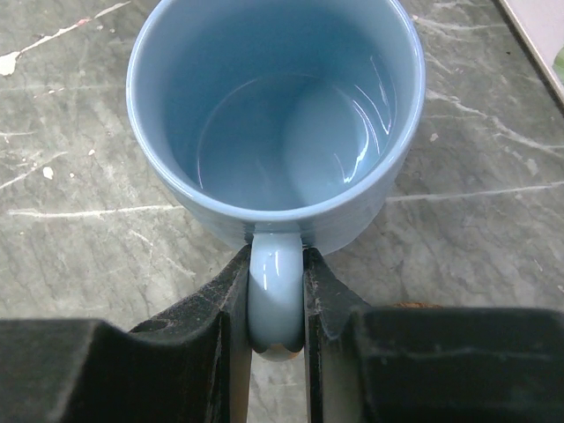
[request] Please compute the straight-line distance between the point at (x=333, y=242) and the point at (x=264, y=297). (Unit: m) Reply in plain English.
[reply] The real-world distance between the point at (x=333, y=242) and the point at (x=264, y=297) is approximately 0.048 m.
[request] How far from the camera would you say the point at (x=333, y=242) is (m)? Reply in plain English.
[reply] The point at (x=333, y=242) appears at a camera distance of 0.150 m.
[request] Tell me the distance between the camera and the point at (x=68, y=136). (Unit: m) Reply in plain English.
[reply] The depth of the point at (x=68, y=136) is 0.234 m.
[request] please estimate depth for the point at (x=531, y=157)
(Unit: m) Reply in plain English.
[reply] The point at (x=531, y=157) lies at roughly 0.202 m from the camera.
